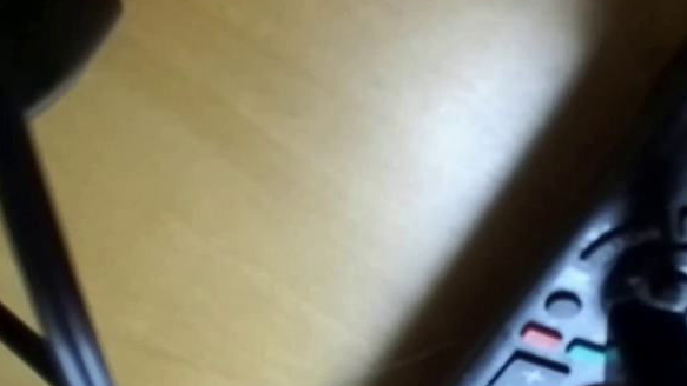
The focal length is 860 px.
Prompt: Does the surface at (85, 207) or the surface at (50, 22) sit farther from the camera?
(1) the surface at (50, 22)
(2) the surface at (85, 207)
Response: (2)

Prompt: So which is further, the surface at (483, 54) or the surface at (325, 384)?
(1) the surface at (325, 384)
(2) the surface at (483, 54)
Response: (1)

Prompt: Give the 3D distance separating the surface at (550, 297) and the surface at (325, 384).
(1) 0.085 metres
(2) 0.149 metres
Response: (1)

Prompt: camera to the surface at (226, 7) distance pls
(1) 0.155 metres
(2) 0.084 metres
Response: (1)

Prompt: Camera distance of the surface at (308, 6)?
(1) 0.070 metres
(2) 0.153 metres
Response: (2)

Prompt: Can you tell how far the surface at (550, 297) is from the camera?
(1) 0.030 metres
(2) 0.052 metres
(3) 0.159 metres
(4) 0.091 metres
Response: (3)

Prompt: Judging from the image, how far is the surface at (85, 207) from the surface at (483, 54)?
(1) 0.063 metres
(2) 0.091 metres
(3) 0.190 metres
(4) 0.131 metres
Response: (2)

